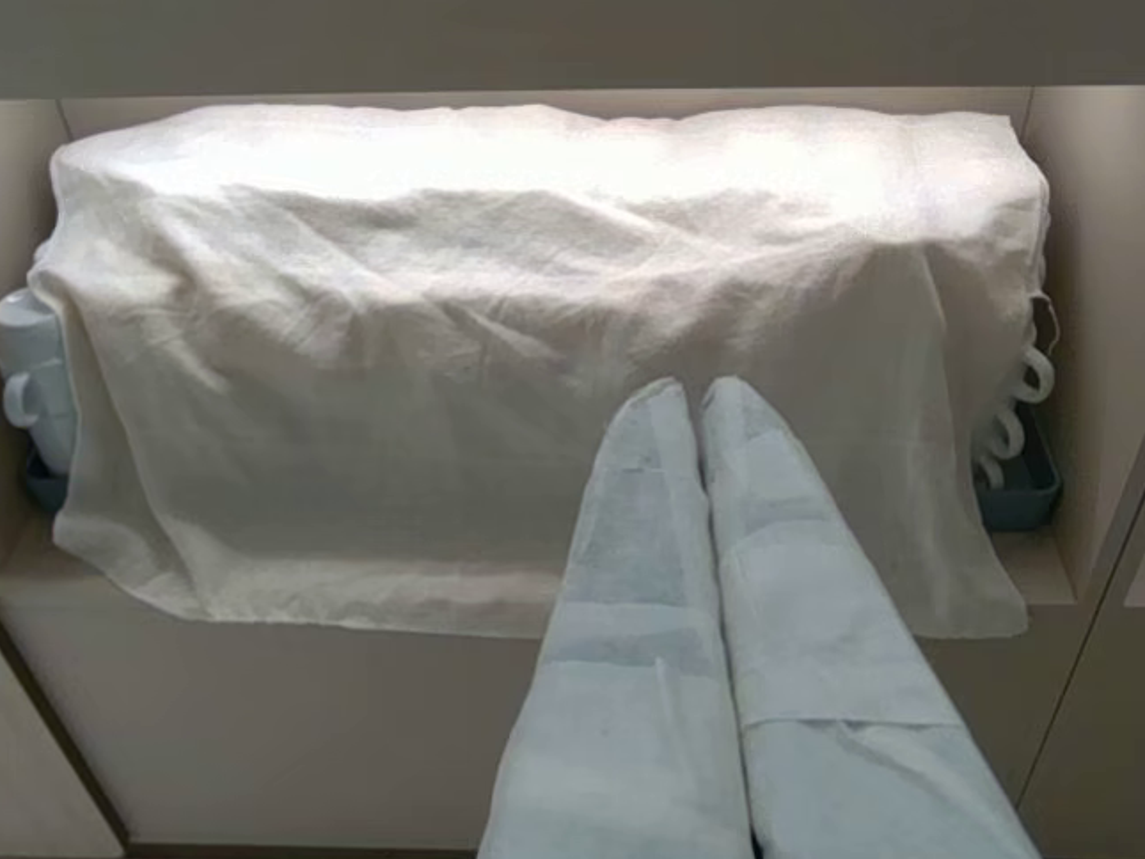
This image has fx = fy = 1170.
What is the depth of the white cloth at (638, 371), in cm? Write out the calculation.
Actual size ≈ 67.4 cm
Opposite edges: (71, 369), (1017, 374)
Size in pixels = √((1017 − 71)² + (374 − 369)²) = 946 px
Distance from the camera = focal length × actual size ÷ size in pixels = 1170 × 67.4 ÷ 946 = 83.4 cm
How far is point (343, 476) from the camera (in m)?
0.867
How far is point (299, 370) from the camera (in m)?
0.839
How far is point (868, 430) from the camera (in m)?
0.804
